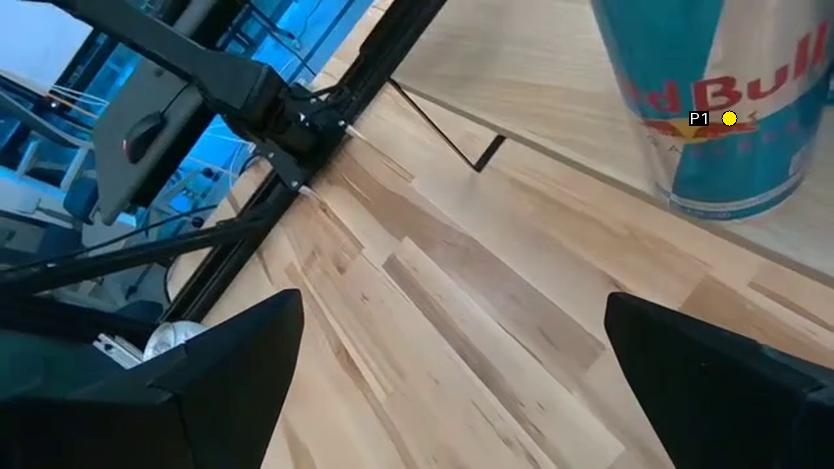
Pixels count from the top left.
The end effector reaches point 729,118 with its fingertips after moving 7.0 cm right, 4.5 cm up and 1.9 cm forward.
